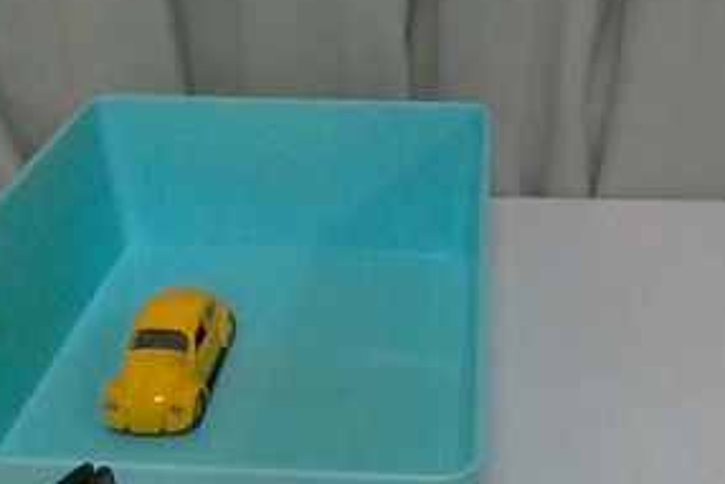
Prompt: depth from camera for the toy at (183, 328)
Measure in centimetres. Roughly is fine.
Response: The toy at (183, 328) sits about 49 cm away.

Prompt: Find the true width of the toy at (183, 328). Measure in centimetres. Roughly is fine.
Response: Best guess: 4 cm.

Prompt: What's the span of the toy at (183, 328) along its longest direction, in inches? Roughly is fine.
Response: Estimated 3 in.

